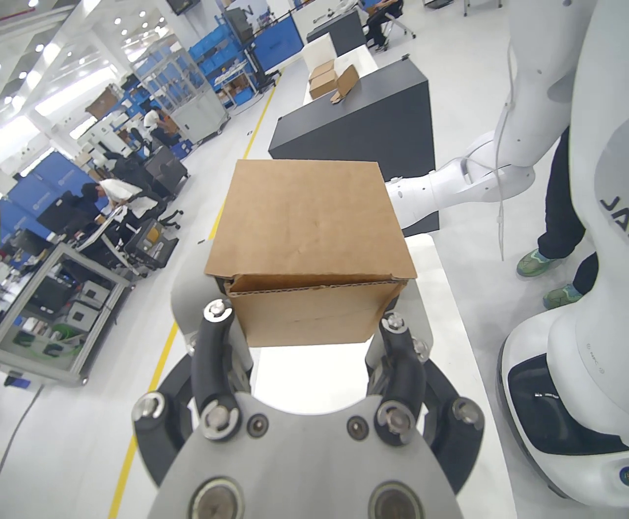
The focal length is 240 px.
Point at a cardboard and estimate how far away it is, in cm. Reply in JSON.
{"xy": [328, 65], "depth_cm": 195.1}
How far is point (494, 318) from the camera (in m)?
1.09
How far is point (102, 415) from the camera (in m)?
1.88
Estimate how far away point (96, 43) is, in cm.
504.3
